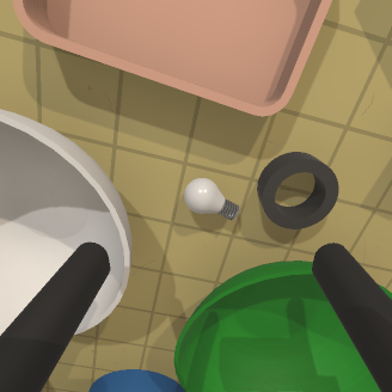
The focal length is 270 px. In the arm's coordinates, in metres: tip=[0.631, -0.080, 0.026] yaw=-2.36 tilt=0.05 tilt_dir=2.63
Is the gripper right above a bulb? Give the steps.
Bulb: at (208, 198)
Spot straight below the gripper: (209, 203)
Gap right in the image ≈ 0.000 m
Gap up in the image ≈ 0.003 m
Image right, in the arm's axes = (cos(yaw), sin(yaw)) = (cos(-2.36), sin(-2.36)) = (-0.710, -0.704)
Image up, in the arm's axes = (-sin(yaw), cos(yaw)) = (0.704, -0.710)
Move = gap right × image right + gap up × image up = 0.000 × (-0.710, -0.704) + 0.003 × (0.704, -0.710) = (0.002, -0.002) m
Goal = tip + move = (0.631, -0.080) + (0.002, -0.002) = (0.633, -0.082) m
Length of the move = √(0.002² + (-0.002)²) = 0.003 m
Lined up (within 0.02 m)? 0.003 < 0.02, so yes
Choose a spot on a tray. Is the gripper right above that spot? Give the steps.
Tray: at (184, 2)
Spot straight below the gripper: (209, 203)
Gap right in the image ≈ -0.012 m
Gap up in the image ≈ 0.105 m
Image right, in the arm's axes = (cos(yaw), sin(yaw)) = (cos(-2.36), sin(-2.36)) = (-0.710, -0.704)
Image up, in the arm's axes = (-sin(yaw), cos(yaw)) = (0.704, -0.710)
Move = gap right × image right + gap up × image up = -0.012 × (-0.710, -0.704) + 0.105 × (0.704, -0.710) = (0.082, -0.066) m
Goal = tip + move = (0.631, -0.080) + (0.082, -0.066) = (0.713, -0.146) m
Length of the move = √(0.082² + (-0.066)²) = 0.105 m
Lined up (within 0.02 m)? 0.105 ≥ 0.02, so no
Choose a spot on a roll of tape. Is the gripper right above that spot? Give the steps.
Roll of tape: at (311, 204)
Spot straight below the gripper: (209, 203)
Gap right in the image ≈ 0.070 m
Gap up in the image ≈ -0.008 m
Image right, in the arm's axes = (cos(yaw), sin(yaw)) = (cos(-2.36), sin(-2.36)) = (-0.710, -0.704)
Image up, in the arm's axes = (-sin(yaw), cos(yaw)) = (0.704, -0.710)
Move = gap right × image right + gap up × image up = 0.070 × (-0.710, -0.704) + (-0.008) × (0.704, -0.710) = (-0.055, -0.044) m
Goal = tip + move = (0.631, -0.080) + (-0.055, -0.044) = (0.576, -0.124) m
Length of the move = √((-0.055)² + (-0.044)²) = 0.070 m
Lined up (within 0.02 m)? 0.070 ≥ 0.02, so no
